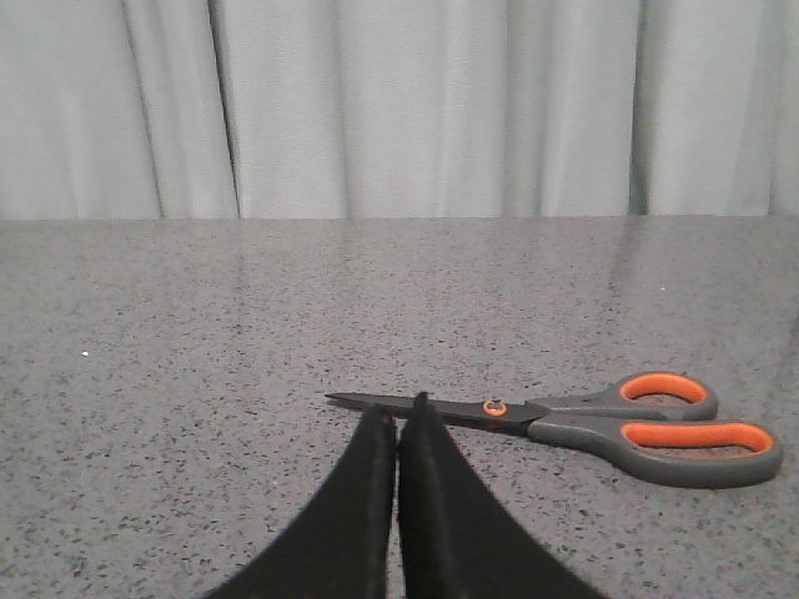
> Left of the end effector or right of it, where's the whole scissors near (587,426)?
right
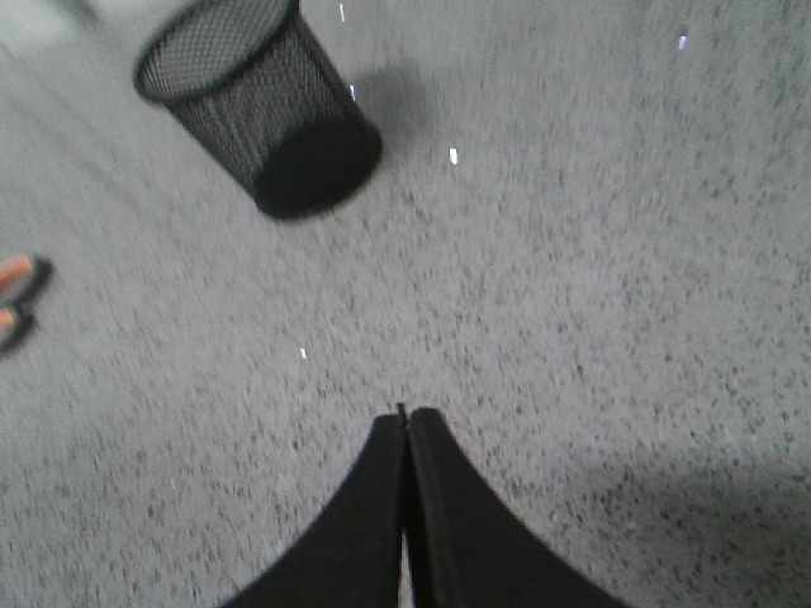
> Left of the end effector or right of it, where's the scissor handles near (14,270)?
left
